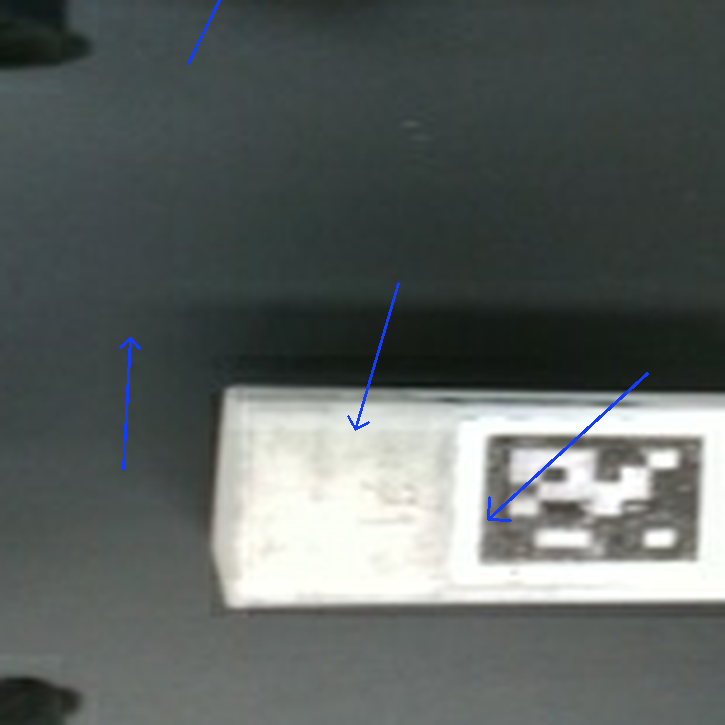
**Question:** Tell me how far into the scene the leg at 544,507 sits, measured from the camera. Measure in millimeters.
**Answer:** 112

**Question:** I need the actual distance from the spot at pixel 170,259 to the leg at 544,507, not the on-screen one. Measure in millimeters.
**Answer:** 60

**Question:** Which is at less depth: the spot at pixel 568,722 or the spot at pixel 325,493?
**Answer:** spot at pixel 325,493

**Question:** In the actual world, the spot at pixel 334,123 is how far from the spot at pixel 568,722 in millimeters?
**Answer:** 119

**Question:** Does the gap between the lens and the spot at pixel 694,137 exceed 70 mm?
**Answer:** yes

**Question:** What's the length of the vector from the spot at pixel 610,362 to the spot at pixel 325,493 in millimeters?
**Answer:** 52

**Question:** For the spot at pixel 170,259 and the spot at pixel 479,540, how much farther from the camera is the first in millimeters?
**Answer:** 26

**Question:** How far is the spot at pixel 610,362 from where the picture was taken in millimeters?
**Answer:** 146

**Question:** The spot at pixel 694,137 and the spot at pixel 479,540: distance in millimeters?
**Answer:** 84

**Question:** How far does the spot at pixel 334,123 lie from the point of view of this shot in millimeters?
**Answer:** 139

